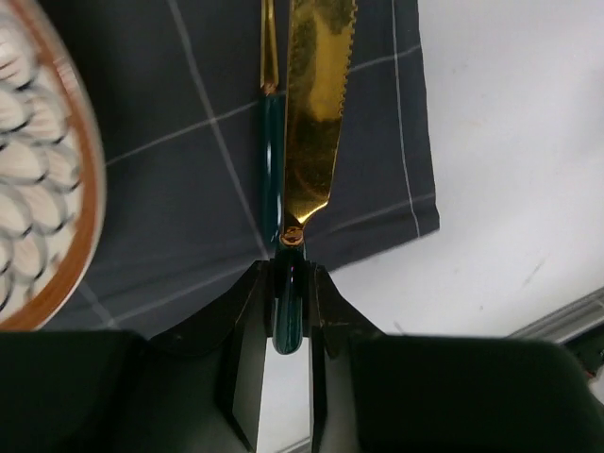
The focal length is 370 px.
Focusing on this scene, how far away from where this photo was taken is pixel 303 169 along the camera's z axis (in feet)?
0.373

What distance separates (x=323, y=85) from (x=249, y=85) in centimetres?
8.4

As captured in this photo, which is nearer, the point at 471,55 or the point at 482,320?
the point at 471,55

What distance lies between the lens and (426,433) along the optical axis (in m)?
0.030

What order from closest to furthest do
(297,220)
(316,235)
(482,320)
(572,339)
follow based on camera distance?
1. (297,220)
2. (316,235)
3. (482,320)
4. (572,339)

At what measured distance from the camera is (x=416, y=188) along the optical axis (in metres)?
0.230

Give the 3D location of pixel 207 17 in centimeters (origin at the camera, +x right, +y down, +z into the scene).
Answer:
(-4.0, -9.0, 15.5)

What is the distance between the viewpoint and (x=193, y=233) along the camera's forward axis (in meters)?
0.204

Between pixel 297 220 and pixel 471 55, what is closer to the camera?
pixel 297 220

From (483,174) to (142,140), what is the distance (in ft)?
0.695

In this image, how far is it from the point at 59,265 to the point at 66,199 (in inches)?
1.18

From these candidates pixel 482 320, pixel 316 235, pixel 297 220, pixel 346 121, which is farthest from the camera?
pixel 482 320

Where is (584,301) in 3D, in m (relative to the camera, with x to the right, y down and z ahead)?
(0.289, 0.073, 0.375)

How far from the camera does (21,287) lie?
0.166 meters

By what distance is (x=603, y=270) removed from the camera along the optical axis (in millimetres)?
355

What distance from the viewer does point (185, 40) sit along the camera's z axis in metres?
0.157

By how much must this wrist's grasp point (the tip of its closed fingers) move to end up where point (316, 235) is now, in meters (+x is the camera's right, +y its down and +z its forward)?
(0.015, -0.013, 0.079)

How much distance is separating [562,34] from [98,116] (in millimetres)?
256

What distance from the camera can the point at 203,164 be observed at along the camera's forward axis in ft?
0.614

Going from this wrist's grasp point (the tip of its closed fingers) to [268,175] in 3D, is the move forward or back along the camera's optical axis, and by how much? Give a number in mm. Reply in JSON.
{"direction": "forward", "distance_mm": 45}

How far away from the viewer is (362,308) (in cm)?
27.8

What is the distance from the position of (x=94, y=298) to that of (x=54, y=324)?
27 mm

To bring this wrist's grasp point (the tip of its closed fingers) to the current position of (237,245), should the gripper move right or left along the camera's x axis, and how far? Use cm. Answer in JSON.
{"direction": "left", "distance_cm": 3.2}

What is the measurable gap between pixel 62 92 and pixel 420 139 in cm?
17.6

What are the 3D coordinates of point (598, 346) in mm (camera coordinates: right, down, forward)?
(336, 132, 415)

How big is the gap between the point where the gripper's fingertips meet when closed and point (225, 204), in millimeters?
70

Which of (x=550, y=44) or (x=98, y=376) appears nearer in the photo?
(x=98, y=376)
